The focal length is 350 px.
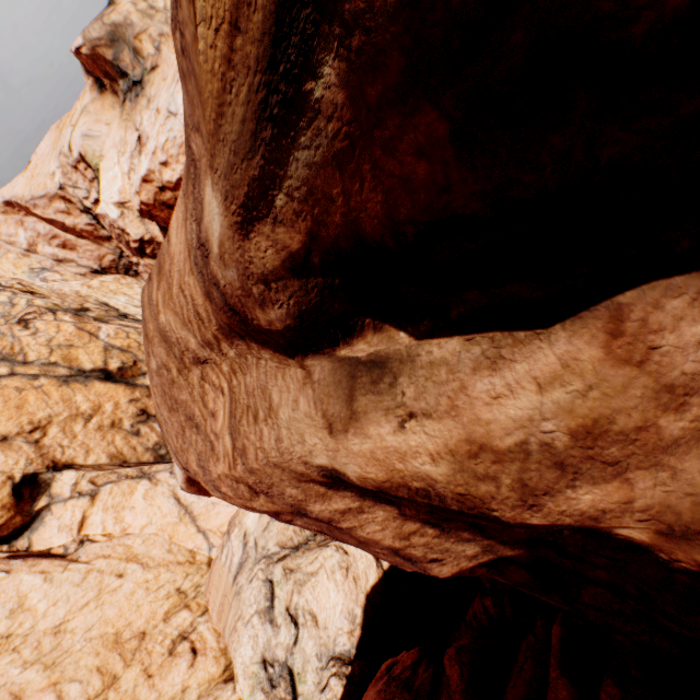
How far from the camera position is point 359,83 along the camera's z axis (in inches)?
70.7

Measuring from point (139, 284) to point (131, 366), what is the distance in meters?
15.9

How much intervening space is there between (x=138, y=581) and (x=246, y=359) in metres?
18.0

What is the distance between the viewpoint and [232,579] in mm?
14641

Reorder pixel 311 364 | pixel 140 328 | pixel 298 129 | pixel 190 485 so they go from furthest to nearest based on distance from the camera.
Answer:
pixel 140 328
pixel 190 485
pixel 311 364
pixel 298 129

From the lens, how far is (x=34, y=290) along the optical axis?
27531 millimetres

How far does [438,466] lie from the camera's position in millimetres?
3209

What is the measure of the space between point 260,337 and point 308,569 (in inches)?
535

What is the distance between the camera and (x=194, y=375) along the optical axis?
18.1 feet

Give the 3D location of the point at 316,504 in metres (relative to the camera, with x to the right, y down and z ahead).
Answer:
(-0.50, 2.31, 5.21)

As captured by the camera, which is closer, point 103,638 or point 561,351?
point 561,351

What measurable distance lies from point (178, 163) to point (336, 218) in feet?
81.1

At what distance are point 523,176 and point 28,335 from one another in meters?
29.9

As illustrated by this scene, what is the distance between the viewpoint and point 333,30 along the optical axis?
67.4 inches

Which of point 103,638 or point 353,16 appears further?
point 103,638

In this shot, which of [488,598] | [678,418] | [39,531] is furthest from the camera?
[39,531]

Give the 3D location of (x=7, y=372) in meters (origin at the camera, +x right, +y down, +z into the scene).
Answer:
(-20.36, 1.33, 20.78)

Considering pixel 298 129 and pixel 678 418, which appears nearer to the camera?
pixel 298 129

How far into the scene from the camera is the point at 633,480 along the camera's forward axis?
2629 mm

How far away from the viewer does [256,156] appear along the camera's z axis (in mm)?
2625

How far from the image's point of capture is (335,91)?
1893 millimetres

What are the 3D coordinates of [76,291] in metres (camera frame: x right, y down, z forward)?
(-25.69, -5.49, 32.81)

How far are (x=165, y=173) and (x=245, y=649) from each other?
991 inches
